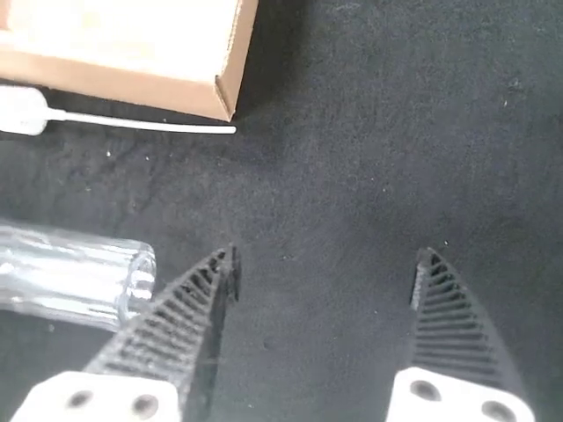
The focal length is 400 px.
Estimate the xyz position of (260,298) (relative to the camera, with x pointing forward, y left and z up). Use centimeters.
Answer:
(20.1, 0.8, -4.6)

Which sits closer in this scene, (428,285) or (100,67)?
(428,285)

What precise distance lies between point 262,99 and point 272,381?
0.144 metres

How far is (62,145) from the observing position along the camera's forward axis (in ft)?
0.704

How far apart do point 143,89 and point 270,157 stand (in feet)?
0.226

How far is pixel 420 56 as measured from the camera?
0.208 m

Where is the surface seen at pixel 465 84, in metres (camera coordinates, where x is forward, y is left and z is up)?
(0.205, -0.096, 0.063)

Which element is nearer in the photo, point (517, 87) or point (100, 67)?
point (100, 67)

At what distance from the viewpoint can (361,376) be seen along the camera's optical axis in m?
0.196

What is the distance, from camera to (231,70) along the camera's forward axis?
0.178 meters

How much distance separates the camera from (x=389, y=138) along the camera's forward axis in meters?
0.205

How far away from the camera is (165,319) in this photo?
9.7cm

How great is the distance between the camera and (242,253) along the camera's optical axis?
20.4 centimetres

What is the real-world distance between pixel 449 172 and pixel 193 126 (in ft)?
0.440

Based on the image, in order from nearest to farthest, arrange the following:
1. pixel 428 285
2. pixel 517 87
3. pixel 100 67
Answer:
1. pixel 428 285
2. pixel 100 67
3. pixel 517 87

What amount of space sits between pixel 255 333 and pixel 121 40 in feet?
0.559

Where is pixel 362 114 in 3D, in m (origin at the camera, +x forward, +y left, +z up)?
(0.207, -0.044, 0.048)

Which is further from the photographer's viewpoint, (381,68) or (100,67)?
(381,68)

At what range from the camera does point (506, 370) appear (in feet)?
0.270

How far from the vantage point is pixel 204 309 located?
0.102 meters

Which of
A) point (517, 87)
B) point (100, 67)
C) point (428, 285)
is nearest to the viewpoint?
point (428, 285)

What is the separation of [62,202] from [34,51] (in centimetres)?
7.8

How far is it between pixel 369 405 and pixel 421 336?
0.402ft
